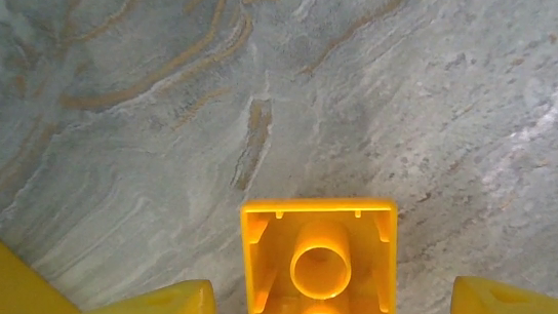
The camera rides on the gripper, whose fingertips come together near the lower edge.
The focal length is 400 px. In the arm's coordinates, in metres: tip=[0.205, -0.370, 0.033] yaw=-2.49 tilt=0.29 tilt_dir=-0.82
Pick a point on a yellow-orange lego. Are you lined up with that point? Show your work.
Yellow-orange lego: pixel (320, 298)
Spot straight below the gripper: (330, 300)
Gap right in the image ≈ -0.002 m
Gap up in the image ≈ 0.003 m
Image right, in the arm's axes = (cos(yaw), sin(yaw)) = (cos(-2.49), sin(-2.49)) = (-0.795, -0.606)
Image up, in the arm's axes = (-sin(yaw), cos(yaw)) = (0.606, -0.795)
Move = gap right · image right + gap up · image up = -0.002 · (-0.795, -0.606) + 0.003 · (0.606, -0.795) = (0.003, -0.001) m
New position = tip + move = (0.205, -0.370) + (0.003, -0.001) = (0.208, -0.371) m
Length of the move = √(0.003² + (-0.001)²) = 0.003 m
Lined up (within 0.02 m)? 0.003 < 0.02, so yes
